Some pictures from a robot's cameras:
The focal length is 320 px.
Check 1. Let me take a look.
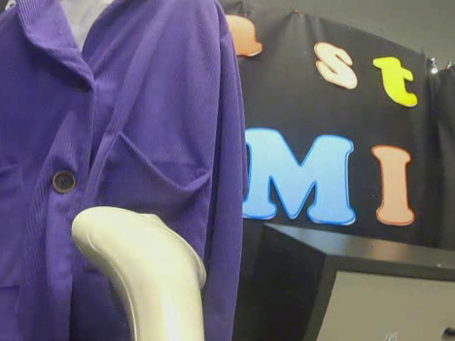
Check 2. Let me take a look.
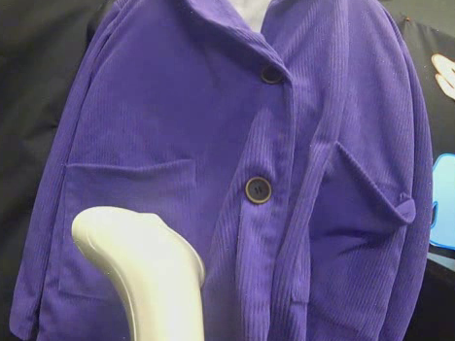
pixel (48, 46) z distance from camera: 80 centimetres
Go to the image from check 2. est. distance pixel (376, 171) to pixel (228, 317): 19 centimetres
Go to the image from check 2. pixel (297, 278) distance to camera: 22 centimetres
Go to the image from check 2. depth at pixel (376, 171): 26 centimetres
